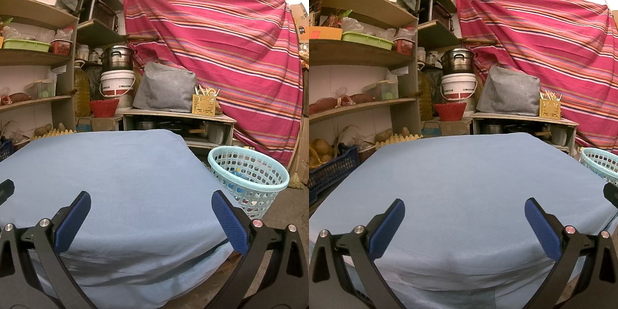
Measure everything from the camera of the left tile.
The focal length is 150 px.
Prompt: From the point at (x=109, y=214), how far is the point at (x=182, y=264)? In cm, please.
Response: 15.2 cm

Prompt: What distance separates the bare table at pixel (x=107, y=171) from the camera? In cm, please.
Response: 33.1 cm

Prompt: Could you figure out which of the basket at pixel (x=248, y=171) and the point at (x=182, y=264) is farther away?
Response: the basket at pixel (x=248, y=171)

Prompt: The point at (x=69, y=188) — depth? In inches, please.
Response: 10.1 in

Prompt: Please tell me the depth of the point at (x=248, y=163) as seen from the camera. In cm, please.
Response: 43.6 cm

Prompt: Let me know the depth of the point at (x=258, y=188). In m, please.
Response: 0.230 m

